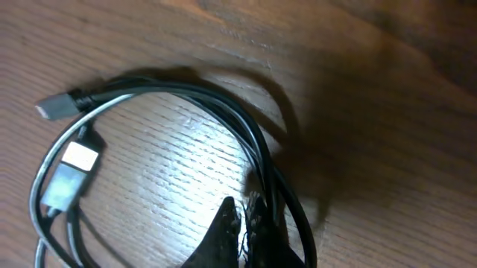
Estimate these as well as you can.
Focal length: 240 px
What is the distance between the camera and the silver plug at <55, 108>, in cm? 10.9 cm
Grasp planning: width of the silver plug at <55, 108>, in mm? 11 mm
